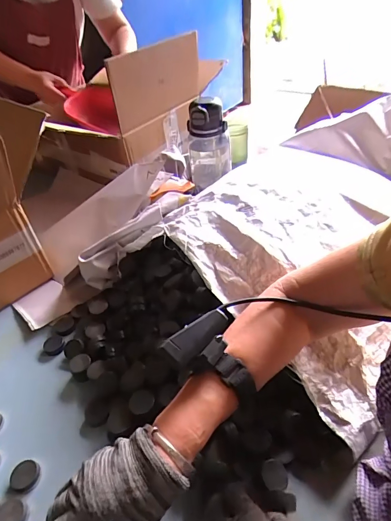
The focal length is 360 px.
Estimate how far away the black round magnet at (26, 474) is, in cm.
43.7
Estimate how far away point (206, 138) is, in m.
0.762
